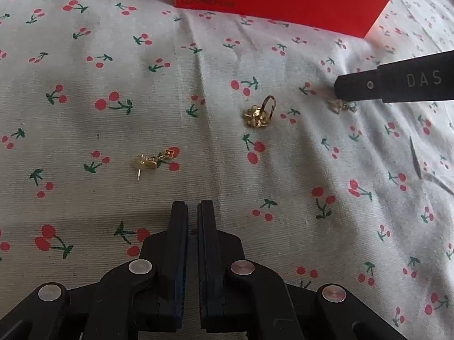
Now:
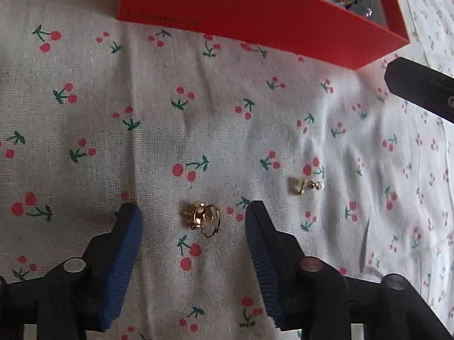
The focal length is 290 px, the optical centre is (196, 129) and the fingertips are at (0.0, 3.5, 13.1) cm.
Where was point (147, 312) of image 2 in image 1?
[220, 200]
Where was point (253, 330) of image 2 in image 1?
[331, 220]
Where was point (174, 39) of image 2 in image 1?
[218, 16]
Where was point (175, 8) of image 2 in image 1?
out of view
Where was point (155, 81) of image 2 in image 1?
[209, 35]
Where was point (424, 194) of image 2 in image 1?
out of view
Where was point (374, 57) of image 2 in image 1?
[372, 20]
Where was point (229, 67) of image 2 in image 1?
[262, 30]
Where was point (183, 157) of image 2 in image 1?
[237, 76]
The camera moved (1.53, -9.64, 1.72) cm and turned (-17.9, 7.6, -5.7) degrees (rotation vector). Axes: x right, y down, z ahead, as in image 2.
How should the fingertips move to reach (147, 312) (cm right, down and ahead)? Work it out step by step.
In image 1: (220, 200)
Lens distortion: too large to triangulate
Depth ~ 11.6 cm
Right of the camera ~ -2.3 cm
Down from the camera ~ 8.6 cm
Offset = (right, down, depth) - fingertips = (-2.3, 8.6, 11.6) - (0.0, 3.5, 13.1) = (-2.3, 5.1, -1.5) cm
Between the fingers? no
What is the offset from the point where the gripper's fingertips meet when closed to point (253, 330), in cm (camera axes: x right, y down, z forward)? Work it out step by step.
In image 1: (331, 220)
Lens distortion: too large to triangulate
Depth ~ 12.5 cm
Right of the camera ~ 3.0 cm
Down from the camera ~ 10.7 cm
Offset = (right, down, depth) - fingertips = (3.0, 10.7, 12.5) - (0.0, 3.5, 13.1) = (3.0, 7.2, -0.6) cm
Between the fingers? no
